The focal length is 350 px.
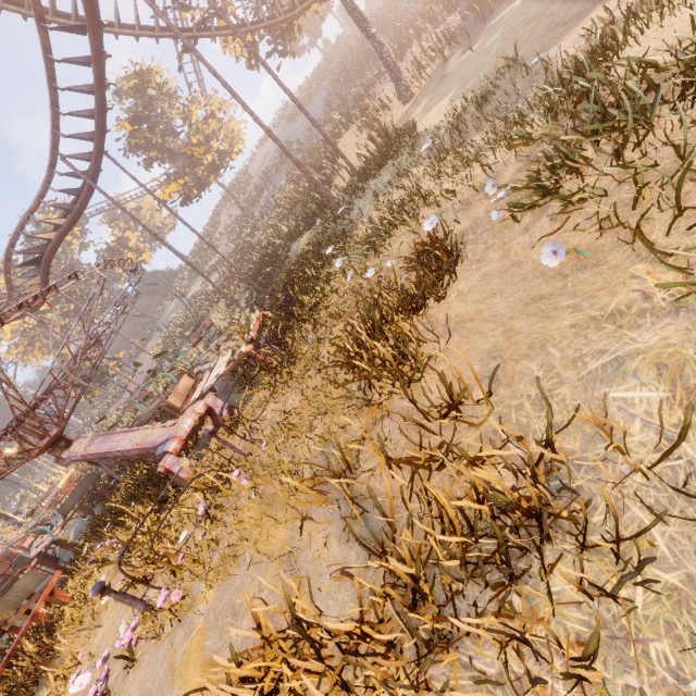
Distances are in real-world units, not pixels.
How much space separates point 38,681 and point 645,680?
26.0 ft

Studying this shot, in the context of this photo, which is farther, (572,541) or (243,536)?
(243,536)

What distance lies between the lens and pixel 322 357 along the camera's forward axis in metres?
5.69

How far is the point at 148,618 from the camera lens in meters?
3.56

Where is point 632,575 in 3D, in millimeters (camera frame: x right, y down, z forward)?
(1089, 872, 1332)

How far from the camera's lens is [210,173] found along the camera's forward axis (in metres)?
35.8

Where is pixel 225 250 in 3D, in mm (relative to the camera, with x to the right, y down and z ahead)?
(-16534, -13154, 47031)

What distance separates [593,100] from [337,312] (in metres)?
4.53

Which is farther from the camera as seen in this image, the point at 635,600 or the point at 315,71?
the point at 315,71

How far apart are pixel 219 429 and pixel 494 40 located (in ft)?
49.4

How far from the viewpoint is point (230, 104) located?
3262cm

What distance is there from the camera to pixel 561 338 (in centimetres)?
241

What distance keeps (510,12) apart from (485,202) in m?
15.3

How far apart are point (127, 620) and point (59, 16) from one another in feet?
83.0

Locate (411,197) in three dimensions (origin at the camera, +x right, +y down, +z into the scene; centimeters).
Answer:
(120, -283, 654)

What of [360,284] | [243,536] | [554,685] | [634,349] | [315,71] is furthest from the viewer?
[315,71]

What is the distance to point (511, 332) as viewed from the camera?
288cm

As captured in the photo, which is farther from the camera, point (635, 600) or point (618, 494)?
point (618, 494)

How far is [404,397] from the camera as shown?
10.9ft

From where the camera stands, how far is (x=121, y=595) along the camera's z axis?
12.9 feet

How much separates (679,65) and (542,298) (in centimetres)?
175

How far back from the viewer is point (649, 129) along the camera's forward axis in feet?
8.34

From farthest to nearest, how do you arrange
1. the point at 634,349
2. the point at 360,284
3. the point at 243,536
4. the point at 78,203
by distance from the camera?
the point at 78,203 → the point at 360,284 → the point at 243,536 → the point at 634,349
